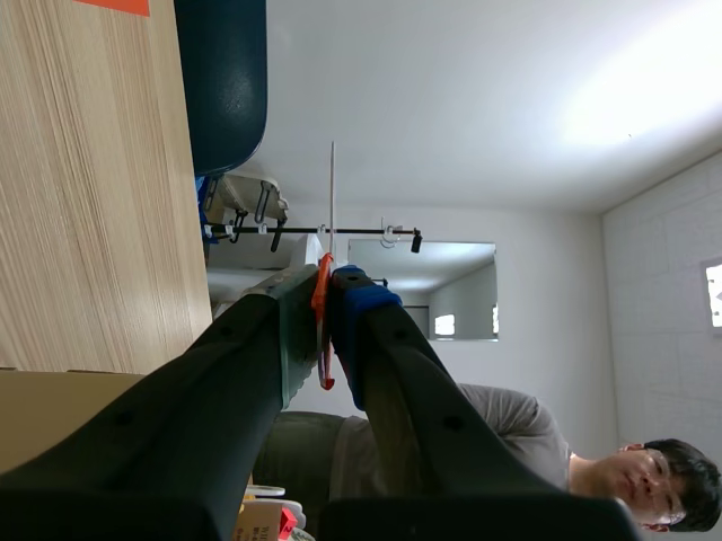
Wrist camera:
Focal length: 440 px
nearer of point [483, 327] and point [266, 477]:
Point [266, 477].
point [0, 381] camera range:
0.17 meters.
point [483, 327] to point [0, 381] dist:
2.78 meters.
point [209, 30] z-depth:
0.47 meters.
